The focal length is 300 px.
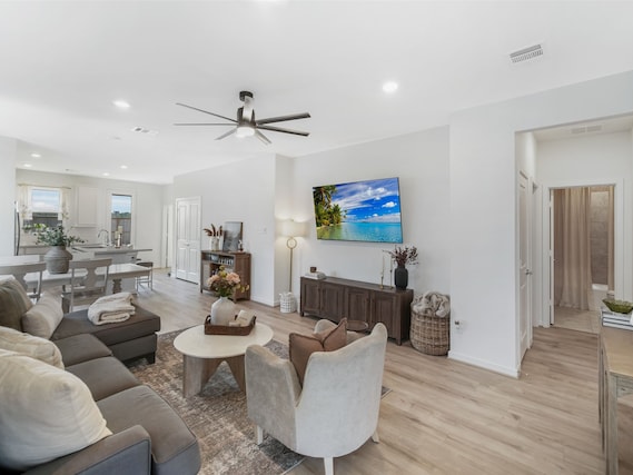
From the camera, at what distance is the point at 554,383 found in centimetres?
287

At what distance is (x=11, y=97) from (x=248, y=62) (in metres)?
2.80

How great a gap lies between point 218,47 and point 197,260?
5.91m

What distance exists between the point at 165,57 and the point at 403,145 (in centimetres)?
304

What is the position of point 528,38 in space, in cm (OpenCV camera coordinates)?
(147, -138, 209)

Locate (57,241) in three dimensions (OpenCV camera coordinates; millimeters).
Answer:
(-3367, 58, 3804)

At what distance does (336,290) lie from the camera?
4.37 m

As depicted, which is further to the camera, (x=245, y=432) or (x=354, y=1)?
(x=245, y=432)

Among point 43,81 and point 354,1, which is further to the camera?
point 43,81

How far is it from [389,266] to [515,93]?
244cm

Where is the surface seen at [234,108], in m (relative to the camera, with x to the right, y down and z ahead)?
(-0.93, -1.45, 3.33)

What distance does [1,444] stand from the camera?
1046 mm

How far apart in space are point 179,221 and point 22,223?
365cm

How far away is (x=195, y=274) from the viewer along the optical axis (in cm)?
738

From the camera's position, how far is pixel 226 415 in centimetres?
228

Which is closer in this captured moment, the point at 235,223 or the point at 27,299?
the point at 27,299

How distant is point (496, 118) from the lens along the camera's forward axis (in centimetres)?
308

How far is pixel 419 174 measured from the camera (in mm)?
4025

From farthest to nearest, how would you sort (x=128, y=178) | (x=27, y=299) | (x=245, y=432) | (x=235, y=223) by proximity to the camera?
(x=128, y=178) → (x=235, y=223) → (x=27, y=299) → (x=245, y=432)

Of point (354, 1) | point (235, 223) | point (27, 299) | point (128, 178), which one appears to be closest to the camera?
point (354, 1)

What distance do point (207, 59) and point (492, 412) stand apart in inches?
143

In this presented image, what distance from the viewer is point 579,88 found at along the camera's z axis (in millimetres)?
2678

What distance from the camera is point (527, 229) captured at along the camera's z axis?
12.0 feet
